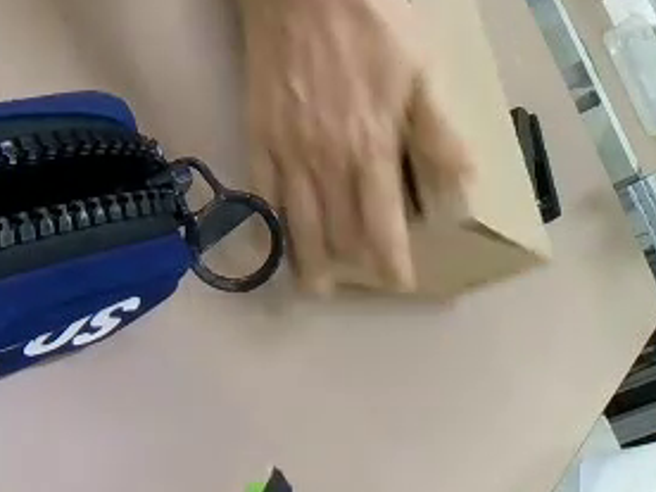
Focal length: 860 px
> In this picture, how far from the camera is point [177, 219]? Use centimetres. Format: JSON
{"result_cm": 32.5}
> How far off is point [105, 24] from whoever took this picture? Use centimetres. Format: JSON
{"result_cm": 46.1}
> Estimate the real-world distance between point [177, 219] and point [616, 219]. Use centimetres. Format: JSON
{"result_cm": 81.3}
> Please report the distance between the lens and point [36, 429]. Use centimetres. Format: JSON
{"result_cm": 34.2}
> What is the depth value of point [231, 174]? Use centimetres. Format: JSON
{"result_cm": 50.2}
